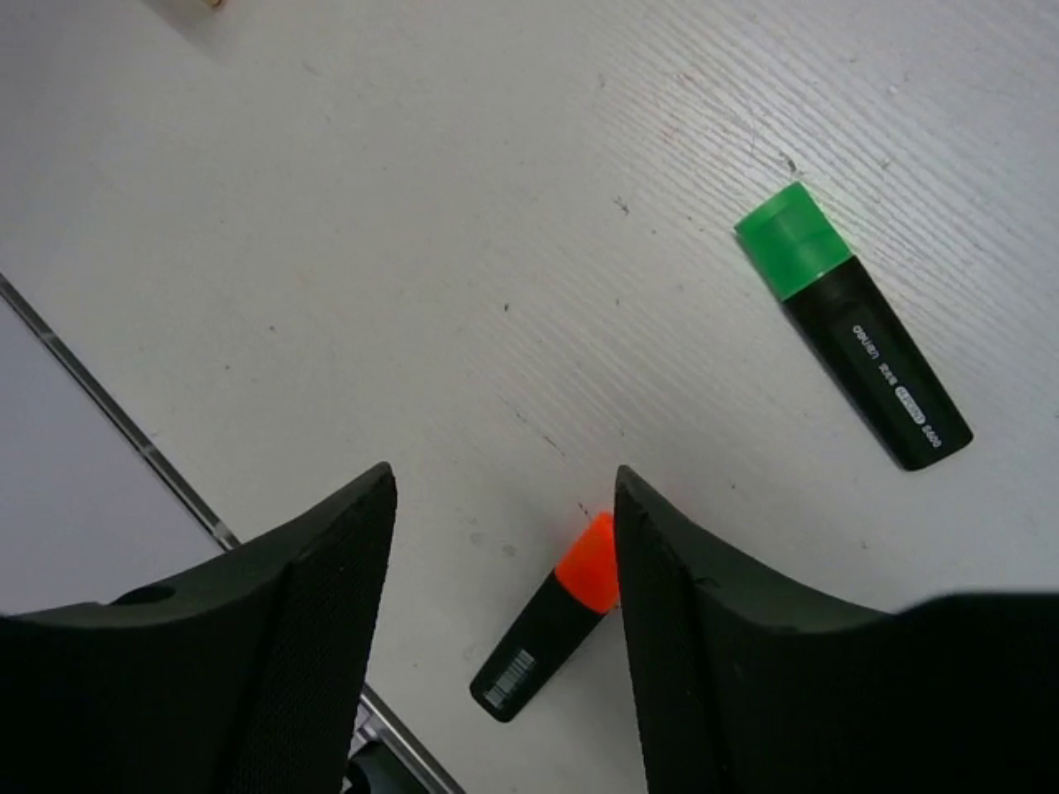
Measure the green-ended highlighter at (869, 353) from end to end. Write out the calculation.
Physical span ≈ 10.4 cm
Endpoints: (766, 203), (941, 458)
Apparent span = √((941 − 766)² + (458 − 203)²) = 309 px
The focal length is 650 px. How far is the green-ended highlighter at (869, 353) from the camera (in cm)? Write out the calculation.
Depth = focal length × physical span ÷ apparent span = 650 × 10.4 ÷ 309 = 21.9 cm
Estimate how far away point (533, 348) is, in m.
0.271
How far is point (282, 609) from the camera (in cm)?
8.3
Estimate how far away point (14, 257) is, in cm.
37.3
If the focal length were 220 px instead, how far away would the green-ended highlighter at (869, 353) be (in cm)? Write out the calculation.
Depth = focal length × physical span ÷ apparent span = 220 × 10.4 ÷ 309 = 7.4 cm
